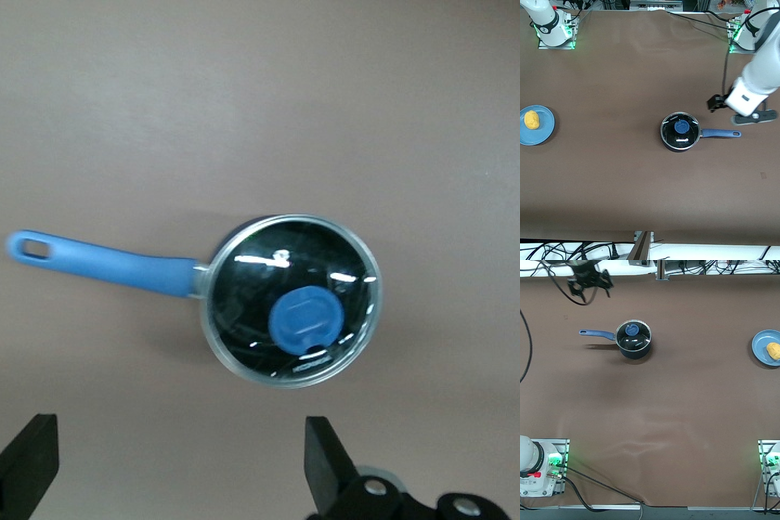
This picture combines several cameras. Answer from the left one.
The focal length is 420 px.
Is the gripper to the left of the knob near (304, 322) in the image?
yep

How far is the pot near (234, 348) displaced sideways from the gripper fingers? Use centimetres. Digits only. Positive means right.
+3.4

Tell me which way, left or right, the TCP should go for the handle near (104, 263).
left

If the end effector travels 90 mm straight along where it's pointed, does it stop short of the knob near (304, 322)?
yep

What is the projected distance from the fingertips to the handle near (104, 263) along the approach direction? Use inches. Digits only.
8.5

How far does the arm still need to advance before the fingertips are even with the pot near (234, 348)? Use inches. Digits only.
9.5

